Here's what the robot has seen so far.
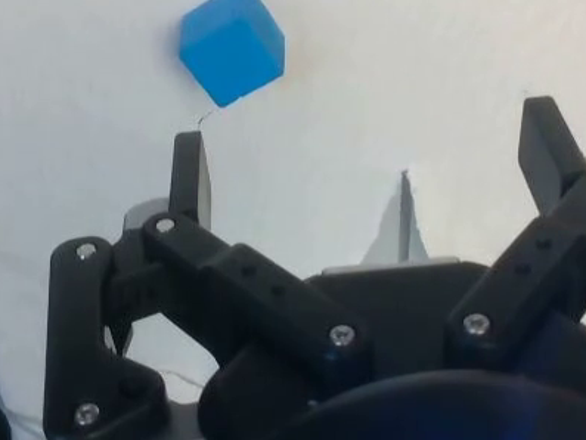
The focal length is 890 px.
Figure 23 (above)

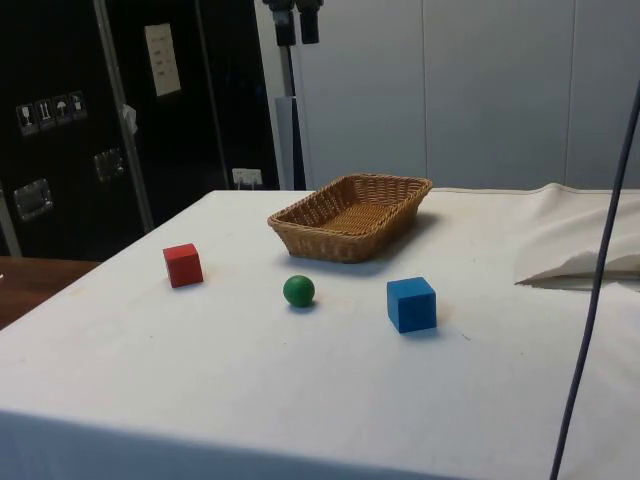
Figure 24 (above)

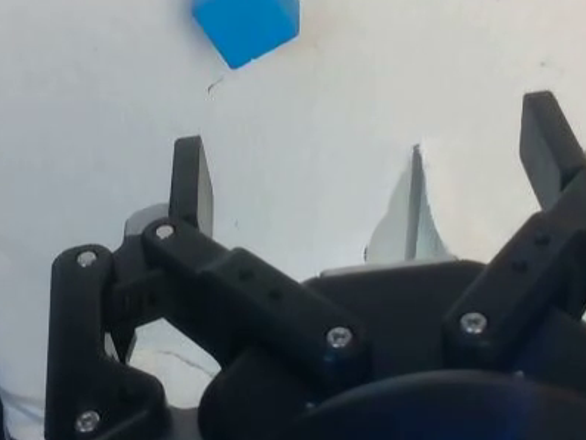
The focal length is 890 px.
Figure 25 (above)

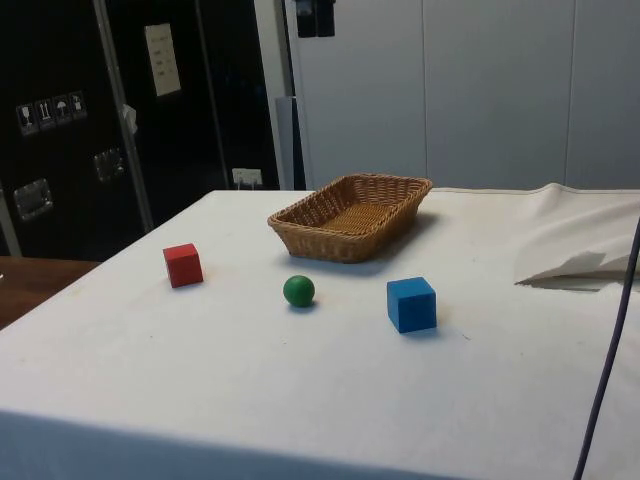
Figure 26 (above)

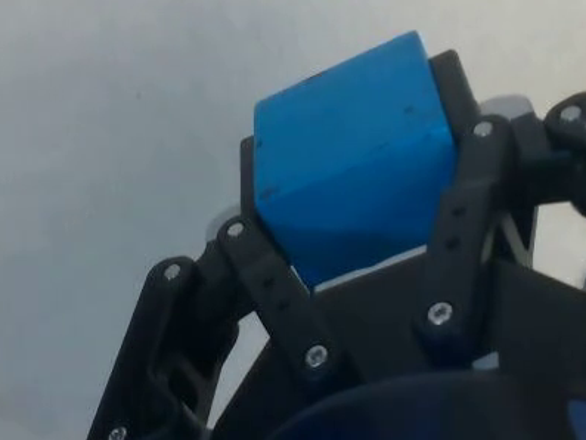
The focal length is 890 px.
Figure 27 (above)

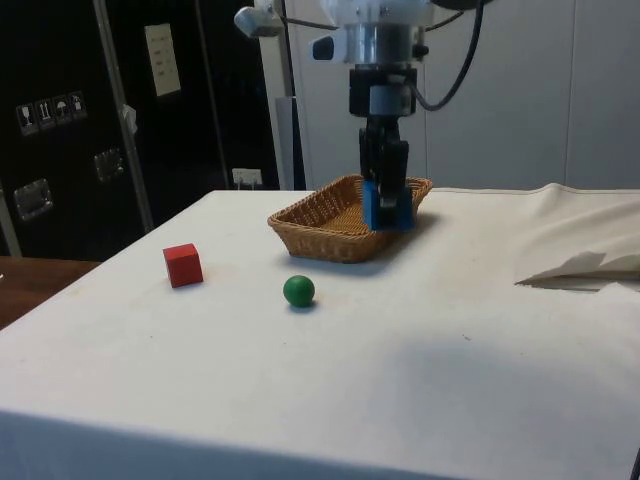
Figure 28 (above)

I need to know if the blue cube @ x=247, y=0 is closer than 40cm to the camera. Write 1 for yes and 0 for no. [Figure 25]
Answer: 0
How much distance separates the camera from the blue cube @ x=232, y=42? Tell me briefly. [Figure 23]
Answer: 55cm.
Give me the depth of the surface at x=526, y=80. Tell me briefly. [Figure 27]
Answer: Maybe 41cm.
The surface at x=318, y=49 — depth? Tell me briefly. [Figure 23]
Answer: Around 62cm.
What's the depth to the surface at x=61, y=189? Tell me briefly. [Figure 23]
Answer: Somewhere near 70cm.
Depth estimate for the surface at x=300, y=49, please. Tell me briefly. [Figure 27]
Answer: That's 40cm.
